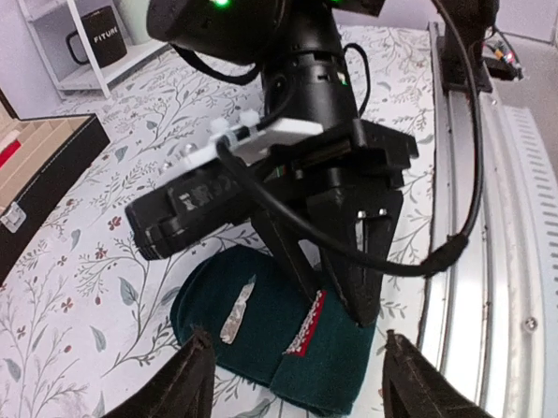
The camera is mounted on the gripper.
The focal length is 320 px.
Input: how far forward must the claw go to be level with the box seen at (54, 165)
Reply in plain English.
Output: The forward offset of the box seen at (54, 165) from the gripper's fingertips along the tool axis is 8.5 inches.
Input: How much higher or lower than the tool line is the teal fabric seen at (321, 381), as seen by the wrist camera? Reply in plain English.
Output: The TCP, moving up or down in the tool frame to center on the teal fabric seen at (321, 381), needs to go 2.2 inches down.
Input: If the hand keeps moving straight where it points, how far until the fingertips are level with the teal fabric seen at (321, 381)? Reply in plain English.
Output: For the fingertips to be even with the teal fabric seen at (321, 381), the arm must advance 0.8 inches.
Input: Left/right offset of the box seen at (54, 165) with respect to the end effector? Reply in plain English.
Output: The lateral move that lines the hand up with the box seen at (54, 165) is 11.1 inches to the left.
